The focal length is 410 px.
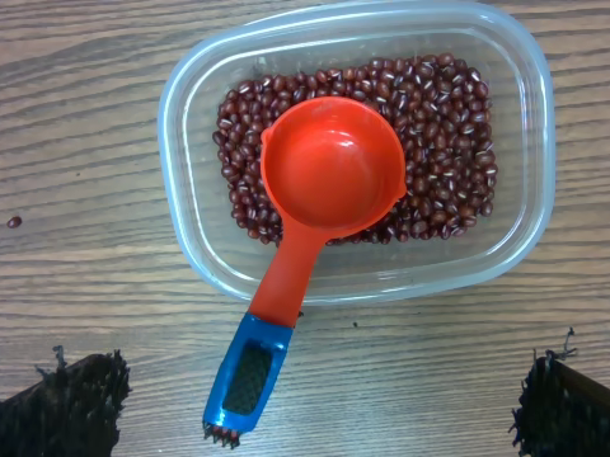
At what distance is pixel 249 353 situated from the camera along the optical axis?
0.166 metres

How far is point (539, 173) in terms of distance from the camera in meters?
0.163

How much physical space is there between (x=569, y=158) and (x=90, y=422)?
25.4cm

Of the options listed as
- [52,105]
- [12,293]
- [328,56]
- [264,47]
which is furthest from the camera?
[12,293]

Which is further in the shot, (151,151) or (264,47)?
(151,151)

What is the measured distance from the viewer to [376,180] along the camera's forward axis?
0.614ft

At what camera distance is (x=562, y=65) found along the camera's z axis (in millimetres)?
218

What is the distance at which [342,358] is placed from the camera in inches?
10.23

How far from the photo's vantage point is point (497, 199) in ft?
0.633

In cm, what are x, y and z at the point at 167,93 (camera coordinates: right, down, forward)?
(-5.3, -5.2, 16.1)

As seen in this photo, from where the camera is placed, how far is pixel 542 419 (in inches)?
3.41

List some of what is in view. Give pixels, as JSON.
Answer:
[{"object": "clear tub", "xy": [479, 251]}]

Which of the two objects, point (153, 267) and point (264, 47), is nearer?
point (264, 47)

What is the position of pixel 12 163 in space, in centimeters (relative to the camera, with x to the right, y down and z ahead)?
(-17.1, -3.8, 25.0)

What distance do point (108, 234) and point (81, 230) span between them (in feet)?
0.053

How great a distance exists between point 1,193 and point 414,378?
27.6cm

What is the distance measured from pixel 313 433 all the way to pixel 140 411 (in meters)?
0.114

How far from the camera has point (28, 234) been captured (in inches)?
10.15
